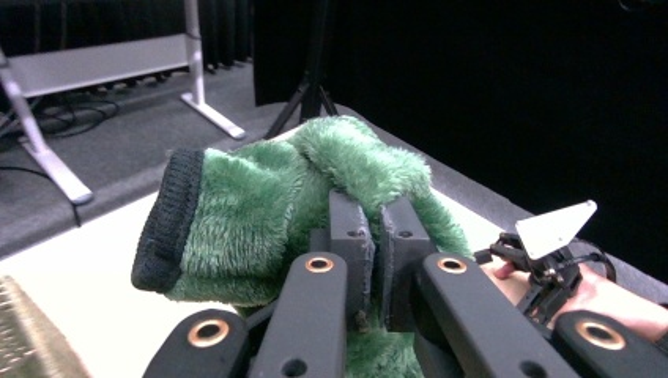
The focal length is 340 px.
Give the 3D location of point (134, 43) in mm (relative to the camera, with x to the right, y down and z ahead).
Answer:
(-896, -656, 1524)

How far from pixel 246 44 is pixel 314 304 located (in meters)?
2.65

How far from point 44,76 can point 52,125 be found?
1.142 ft

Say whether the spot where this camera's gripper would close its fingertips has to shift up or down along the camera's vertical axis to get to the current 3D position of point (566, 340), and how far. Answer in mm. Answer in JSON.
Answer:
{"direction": "down", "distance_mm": 17}

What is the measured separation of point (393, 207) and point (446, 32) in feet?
4.61

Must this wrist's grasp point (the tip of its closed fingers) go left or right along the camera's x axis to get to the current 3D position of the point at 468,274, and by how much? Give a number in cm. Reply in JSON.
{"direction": "right", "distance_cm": 1.8}

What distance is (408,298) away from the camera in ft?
0.27

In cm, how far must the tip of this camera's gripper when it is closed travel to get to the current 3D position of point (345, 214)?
2.4

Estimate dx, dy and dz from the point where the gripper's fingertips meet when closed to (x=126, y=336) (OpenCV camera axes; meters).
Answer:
(-0.224, 0.144, 0.237)

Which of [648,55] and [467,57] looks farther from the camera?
[467,57]

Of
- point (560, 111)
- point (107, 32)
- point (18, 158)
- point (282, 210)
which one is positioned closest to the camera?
point (282, 210)

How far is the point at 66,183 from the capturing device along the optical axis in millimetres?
1302

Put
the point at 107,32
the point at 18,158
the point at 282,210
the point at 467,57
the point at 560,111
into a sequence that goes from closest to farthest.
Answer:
the point at 282,210 → the point at 560,111 → the point at 467,57 → the point at 18,158 → the point at 107,32

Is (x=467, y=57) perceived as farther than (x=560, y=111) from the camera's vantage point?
Yes

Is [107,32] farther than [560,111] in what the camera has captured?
Yes

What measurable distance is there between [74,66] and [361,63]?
1.22 meters

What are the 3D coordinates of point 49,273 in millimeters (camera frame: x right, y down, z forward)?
(-324, 96, 386)

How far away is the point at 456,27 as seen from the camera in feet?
4.14

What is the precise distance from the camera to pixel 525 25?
1122mm

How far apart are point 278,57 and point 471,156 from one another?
1004mm

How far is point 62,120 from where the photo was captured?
64.03 inches

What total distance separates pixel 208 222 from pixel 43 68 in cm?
169.9

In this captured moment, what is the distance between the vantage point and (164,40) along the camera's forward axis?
1.62 meters

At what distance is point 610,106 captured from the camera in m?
1.09

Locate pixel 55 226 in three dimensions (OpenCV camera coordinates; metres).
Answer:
(-0.984, 0.130, 1.199)

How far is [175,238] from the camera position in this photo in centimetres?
9.9

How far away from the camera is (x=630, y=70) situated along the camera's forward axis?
1.01 metres
